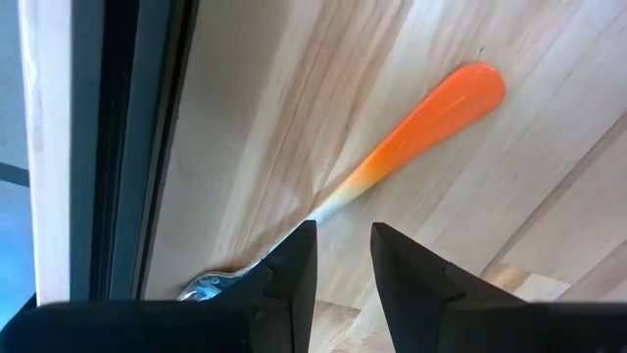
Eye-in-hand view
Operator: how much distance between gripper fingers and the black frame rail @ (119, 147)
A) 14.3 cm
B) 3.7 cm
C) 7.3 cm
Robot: C)
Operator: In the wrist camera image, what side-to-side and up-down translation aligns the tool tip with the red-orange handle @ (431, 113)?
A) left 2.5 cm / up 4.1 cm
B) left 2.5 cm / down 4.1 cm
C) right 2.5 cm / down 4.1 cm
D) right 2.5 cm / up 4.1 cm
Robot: D)
